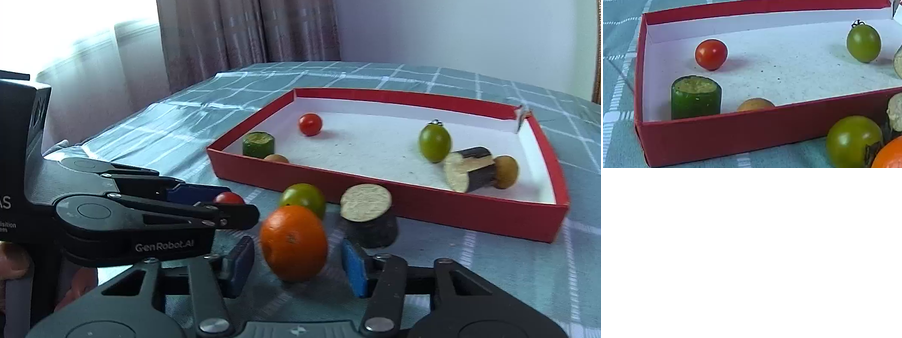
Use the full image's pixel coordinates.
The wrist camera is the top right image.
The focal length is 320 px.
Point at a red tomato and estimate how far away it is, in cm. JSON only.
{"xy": [711, 54], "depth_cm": 25.8}
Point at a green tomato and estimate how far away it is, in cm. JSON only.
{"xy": [863, 43], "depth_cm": 27.7}
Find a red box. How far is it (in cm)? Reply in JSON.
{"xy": [728, 132], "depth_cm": 17.5}
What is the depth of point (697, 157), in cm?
18.1
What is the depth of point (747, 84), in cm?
25.2
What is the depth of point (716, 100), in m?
0.198
